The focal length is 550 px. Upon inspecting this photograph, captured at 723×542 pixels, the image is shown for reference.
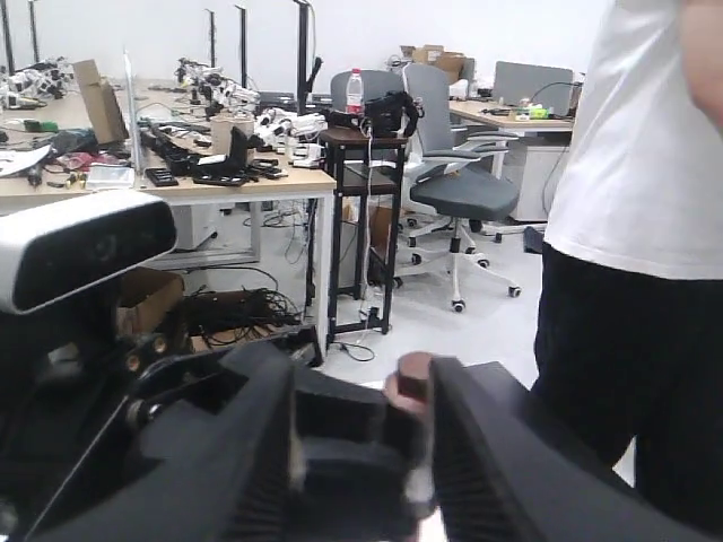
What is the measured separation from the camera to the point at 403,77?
2.40 meters

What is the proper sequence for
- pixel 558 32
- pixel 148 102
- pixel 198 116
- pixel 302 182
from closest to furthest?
pixel 302 182 → pixel 198 116 → pixel 148 102 → pixel 558 32

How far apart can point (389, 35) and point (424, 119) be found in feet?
6.76

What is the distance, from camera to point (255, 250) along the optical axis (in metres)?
2.95

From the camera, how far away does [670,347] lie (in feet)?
2.36

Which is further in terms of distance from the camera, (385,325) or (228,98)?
(228,98)

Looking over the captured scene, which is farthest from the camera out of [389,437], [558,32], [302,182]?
[558,32]

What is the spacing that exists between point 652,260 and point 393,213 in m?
1.60

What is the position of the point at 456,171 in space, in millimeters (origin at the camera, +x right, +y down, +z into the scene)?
(505, -398, 2939)

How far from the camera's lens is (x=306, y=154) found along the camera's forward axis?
1927mm

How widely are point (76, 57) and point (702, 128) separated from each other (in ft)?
12.68

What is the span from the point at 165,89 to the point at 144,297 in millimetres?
2048

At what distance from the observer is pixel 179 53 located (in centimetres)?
374.9

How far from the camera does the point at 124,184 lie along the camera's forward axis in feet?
5.20

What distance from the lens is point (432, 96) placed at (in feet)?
8.39

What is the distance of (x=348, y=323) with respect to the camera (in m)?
2.32

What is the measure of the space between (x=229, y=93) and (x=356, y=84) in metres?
0.95

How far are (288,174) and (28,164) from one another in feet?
2.49

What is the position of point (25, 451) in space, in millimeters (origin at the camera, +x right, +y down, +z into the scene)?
(-112, 68, 185)

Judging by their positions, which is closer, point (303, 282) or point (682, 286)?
point (682, 286)

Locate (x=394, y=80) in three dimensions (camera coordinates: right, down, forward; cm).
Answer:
(14.5, -72.6, 243.8)

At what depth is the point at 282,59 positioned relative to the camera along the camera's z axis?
398.5 centimetres

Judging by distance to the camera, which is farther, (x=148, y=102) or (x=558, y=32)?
(x=558, y=32)
